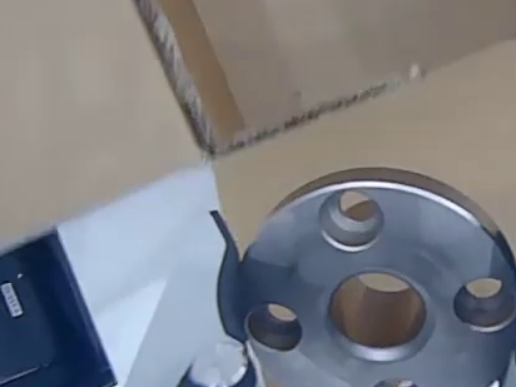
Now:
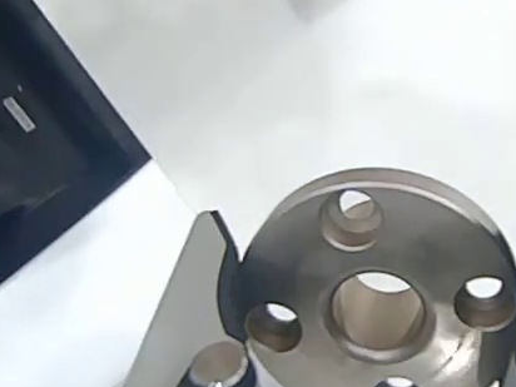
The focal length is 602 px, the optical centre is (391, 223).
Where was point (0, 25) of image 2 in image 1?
hidden
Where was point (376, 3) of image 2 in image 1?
hidden
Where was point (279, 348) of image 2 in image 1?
on the gripper
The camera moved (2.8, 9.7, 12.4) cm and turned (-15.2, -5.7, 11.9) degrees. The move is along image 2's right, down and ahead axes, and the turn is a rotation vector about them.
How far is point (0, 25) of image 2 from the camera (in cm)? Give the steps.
In image 1: hidden, so can't triangulate
Depth ≈ 65.2 cm
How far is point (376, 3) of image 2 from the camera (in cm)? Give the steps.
In image 1: hidden, so can't triangulate
Depth ≈ 27.8 cm
